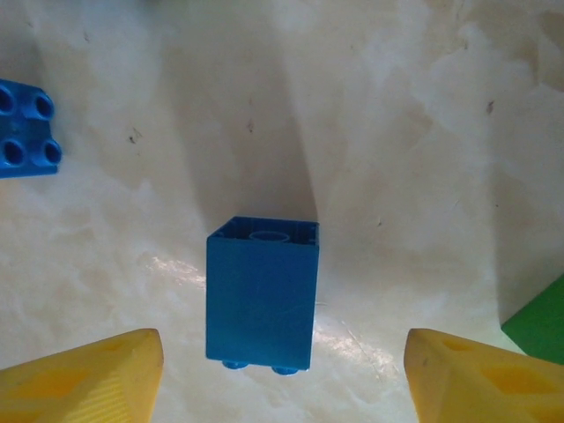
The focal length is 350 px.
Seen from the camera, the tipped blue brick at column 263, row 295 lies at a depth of 9.8 centimeters.
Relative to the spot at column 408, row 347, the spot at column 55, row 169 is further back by 3.8 centimeters.
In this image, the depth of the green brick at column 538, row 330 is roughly 11.2 centimeters.
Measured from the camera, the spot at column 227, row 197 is 12.7 centimeters away.
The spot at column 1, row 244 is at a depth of 14.1 centimeters.
